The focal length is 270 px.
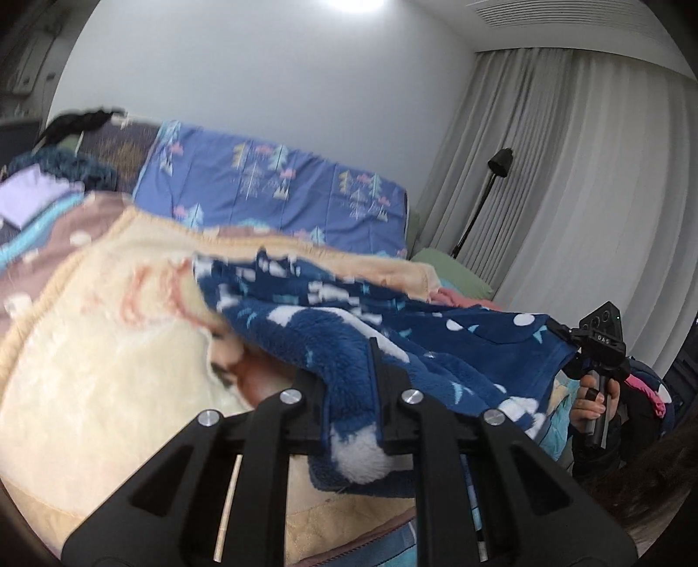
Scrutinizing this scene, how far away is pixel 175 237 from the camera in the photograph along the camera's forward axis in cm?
71.2

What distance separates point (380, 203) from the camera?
1.546m

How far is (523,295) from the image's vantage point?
1168 millimetres

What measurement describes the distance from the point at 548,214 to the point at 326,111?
136.1 cm

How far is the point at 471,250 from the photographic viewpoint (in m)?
1.497

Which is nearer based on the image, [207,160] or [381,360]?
[381,360]

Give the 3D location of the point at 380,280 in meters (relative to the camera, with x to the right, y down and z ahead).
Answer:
(0.120, 0.013, 0.984)

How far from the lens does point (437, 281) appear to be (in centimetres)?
115.6

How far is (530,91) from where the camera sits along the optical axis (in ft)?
3.576

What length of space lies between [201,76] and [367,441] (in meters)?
1.660

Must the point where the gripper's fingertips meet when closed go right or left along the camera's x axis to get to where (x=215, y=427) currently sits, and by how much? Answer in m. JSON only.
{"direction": "left", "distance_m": 0.039}

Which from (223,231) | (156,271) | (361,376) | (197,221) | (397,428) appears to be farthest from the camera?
(197,221)

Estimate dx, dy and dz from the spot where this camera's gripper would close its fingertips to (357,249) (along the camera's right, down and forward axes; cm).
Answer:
(4.8, -18.2, 130.2)

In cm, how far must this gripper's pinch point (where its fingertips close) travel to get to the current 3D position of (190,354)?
29.4

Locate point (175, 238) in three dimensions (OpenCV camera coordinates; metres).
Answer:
(-0.540, -0.120, 0.707)

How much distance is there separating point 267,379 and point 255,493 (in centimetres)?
32.9

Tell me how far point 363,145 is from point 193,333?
152.8 cm

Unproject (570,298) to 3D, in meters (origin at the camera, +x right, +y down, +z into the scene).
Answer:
(1.052, 0.103, 0.940)

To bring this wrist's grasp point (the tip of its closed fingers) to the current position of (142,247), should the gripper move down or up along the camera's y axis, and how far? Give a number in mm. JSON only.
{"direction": "up", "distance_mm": 112}

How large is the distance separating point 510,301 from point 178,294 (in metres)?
1.427

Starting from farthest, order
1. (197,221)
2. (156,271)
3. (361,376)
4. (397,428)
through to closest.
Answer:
(197,221), (156,271), (361,376), (397,428)

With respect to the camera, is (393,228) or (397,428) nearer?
(397,428)

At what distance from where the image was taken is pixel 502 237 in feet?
4.331

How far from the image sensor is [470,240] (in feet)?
4.964

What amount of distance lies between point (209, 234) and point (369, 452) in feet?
3.252

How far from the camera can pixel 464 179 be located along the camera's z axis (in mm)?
1577
